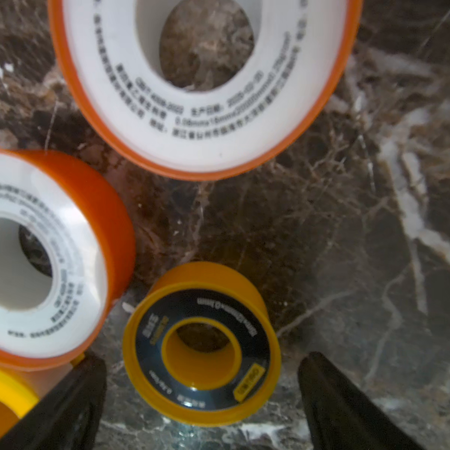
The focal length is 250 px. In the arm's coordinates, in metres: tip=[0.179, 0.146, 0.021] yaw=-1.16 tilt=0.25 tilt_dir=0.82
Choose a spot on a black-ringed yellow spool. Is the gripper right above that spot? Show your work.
Black-ringed yellow spool: at (207, 389)
Where the gripper would land: (204, 359)
Gap right in the picture ≈ 0.002 m
Gap up in the picture ≈ -0.008 m
Picture right, in the arm's axes = (cos(yaw), sin(yaw)) = (cos(-1.16), sin(-1.16)) = (0.399, -0.917)
Picture up, in the arm's axes = (-sin(yaw), cos(yaw)) = (0.917, 0.399)
Move = gap right · picture right + gap up · picture up = 0.002 · (0.399, -0.917) + (-0.008) · (0.917, 0.399) = (-0.007, -0.005) m
New position = tip + move = (0.179, 0.146) + (-0.007, -0.005) = (0.172, 0.141) m
Length of the move = √((-0.007)² + (-0.005)²) = 0.009 m
Lined up (within 0.02 m)? 0.009 < 0.02, so yes
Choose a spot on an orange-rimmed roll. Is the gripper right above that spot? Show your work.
Orange-rimmed roll: at (24, 317)
Where the gripper would land: (204, 359)
Gap right in the picture ≈ -0.062 m
Gap up in the picture ≈ 0.020 m
Picture right, in the arm's axes = (cos(yaw), sin(yaw)) = (cos(-1.16), sin(-1.16)) = (0.399, -0.917)
Picture up, in the arm's axes = (-sin(yaw), cos(yaw)) = (0.917, 0.399)
Move = gap right · picture right + gap up · picture up = -0.062 · (0.399, -0.917) + 0.020 · (0.917, 0.399) = (-0.006, 0.065) m
New position = tip + move = (0.179, 0.146) + (-0.006, 0.065) = (0.173, 0.211) m
Length of the move = √((-0.006)² + 0.065²) = 0.065 m
Lined up (within 0.02 m)? 0.065 ≥ 0.02, so no
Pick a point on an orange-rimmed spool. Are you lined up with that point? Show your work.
Orange-rimmed spool: at (197, 153)
Where the gripper would land: (204, 359)
Gap right in the picture ≈ -0.001 m
Gap up in the picture ≈ 0.072 m
Picture right, in the arm's axes = (cos(yaw), sin(yaw)) = (cos(-1.16), sin(-1.16)) = (0.399, -0.917)
Picture up, in the arm's axes = (-sin(yaw), cos(yaw)) = (0.917, 0.399)
Move = gap right · picture right + gap up · picture up = -0.001 · (0.399, -0.917) + 0.072 · (0.917, 0.399) = (0.066, 0.030) m
New position = tip + move = (0.179, 0.146) + (0.066, 0.030) = (0.245, 0.176) m
Length of the move = √(0.066² + 0.030²) = 0.072 m
Lined up (within 0.02 m)? 0.072 ≥ 0.02, so no
